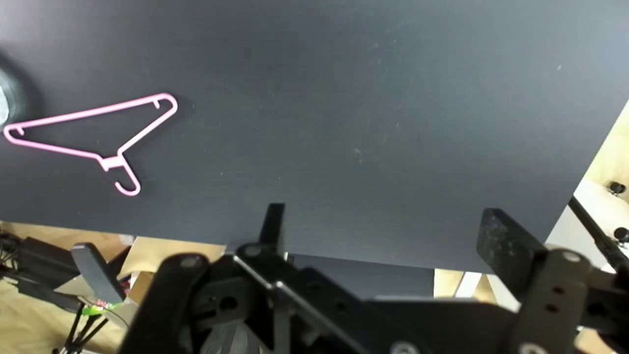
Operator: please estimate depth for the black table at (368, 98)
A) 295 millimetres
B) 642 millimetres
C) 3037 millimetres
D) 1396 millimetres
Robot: B) 642 millimetres
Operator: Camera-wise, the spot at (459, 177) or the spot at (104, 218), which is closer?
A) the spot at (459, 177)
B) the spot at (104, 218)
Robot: A) the spot at (459, 177)
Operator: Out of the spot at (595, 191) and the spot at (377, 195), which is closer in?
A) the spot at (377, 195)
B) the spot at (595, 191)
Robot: A) the spot at (377, 195)
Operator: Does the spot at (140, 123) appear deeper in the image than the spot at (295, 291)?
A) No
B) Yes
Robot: B) Yes
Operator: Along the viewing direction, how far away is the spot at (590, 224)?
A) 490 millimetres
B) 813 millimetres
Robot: B) 813 millimetres
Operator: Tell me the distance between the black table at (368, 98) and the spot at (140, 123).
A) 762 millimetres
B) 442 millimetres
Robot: B) 442 millimetres
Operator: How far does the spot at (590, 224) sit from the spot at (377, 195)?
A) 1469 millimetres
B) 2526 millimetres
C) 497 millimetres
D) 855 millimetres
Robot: C) 497 millimetres
